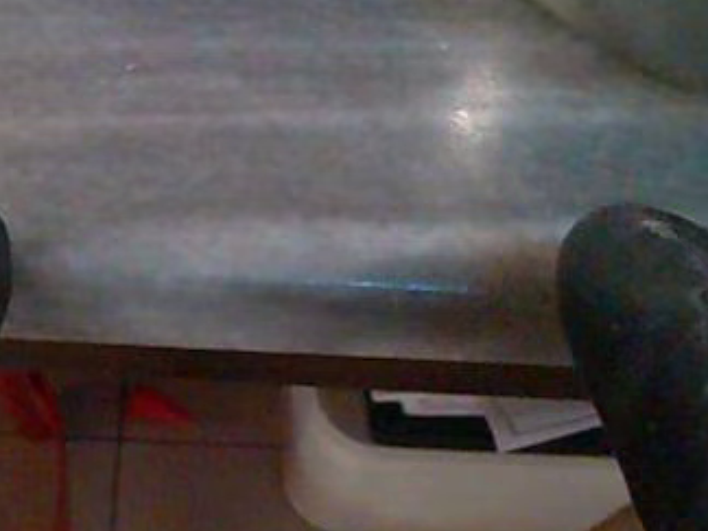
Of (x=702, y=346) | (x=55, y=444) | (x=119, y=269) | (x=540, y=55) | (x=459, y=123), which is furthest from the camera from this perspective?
(x=55, y=444)

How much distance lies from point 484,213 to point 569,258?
1.3cm

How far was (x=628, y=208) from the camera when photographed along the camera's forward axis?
0.110 meters

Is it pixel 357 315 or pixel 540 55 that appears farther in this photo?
pixel 540 55

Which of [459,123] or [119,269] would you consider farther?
[459,123]

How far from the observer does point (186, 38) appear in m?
0.137

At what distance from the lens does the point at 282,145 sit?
121 mm

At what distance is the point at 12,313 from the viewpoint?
9.9cm

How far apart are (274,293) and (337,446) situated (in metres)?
0.650

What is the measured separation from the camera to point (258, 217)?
11.4cm

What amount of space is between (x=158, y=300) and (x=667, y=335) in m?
0.055

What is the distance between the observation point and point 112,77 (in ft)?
0.401

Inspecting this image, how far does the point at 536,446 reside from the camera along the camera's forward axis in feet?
2.423

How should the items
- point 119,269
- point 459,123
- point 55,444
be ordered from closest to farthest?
point 119,269
point 459,123
point 55,444

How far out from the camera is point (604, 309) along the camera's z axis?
0.330 feet

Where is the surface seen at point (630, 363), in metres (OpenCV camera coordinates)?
(0.027, 0.009, 0.092)

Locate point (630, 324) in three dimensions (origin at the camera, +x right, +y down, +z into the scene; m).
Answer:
(0.027, 0.006, 0.093)

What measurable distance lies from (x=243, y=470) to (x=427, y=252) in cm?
76.9

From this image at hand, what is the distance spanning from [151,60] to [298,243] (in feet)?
0.126

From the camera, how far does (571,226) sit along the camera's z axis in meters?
0.122

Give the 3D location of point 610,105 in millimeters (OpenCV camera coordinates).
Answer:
(40, -25, 145)

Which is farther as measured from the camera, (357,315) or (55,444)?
(55,444)

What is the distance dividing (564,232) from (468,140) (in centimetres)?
1.8
